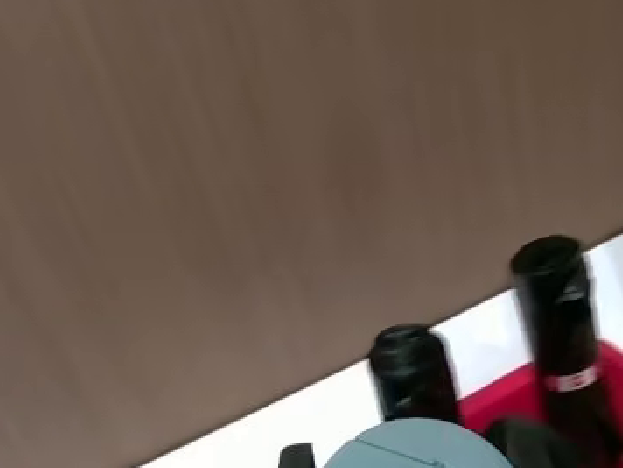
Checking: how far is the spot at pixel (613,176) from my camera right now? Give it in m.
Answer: 0.623 metres.
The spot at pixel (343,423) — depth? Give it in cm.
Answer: 53.5 centimetres.
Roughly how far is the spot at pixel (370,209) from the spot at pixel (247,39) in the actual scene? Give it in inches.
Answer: 6.3 inches.
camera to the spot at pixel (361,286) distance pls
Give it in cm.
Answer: 55.8 centimetres.
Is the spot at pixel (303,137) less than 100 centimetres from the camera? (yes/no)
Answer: Yes.
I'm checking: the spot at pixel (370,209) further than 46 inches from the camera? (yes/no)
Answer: No.
